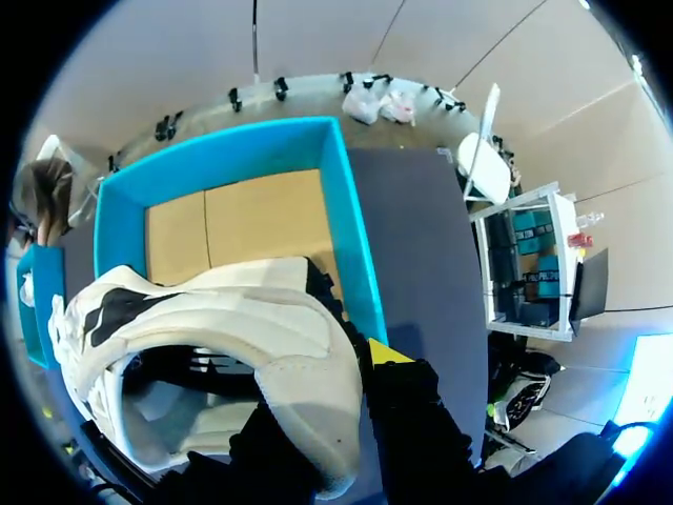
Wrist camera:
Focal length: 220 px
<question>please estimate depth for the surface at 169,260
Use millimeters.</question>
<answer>Maybe 287 millimeters.</answer>
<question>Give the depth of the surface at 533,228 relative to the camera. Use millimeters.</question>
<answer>That's 916 millimeters.</answer>
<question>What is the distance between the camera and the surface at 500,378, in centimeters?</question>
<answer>About 110.1 centimeters.</answer>
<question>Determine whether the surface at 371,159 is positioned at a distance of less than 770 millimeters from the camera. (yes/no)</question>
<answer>yes</answer>
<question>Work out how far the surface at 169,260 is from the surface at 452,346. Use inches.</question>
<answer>Somewhere around 22.5 inches.</answer>
